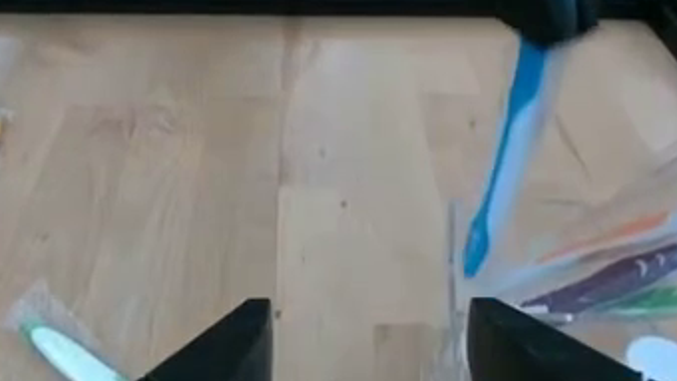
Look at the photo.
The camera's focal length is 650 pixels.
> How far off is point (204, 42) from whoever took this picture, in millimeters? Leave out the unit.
498
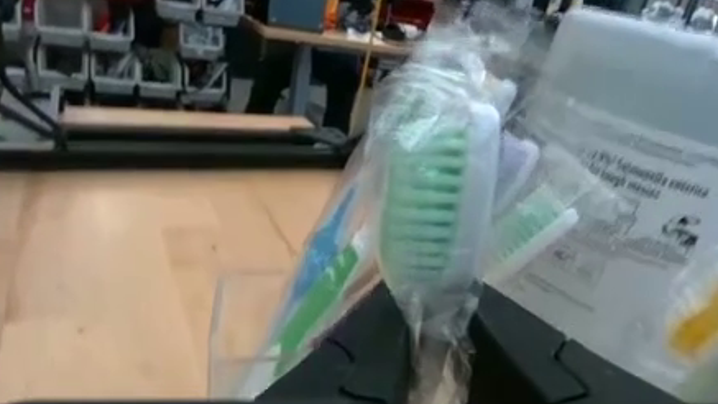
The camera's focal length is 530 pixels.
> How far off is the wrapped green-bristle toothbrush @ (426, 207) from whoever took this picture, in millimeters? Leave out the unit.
91
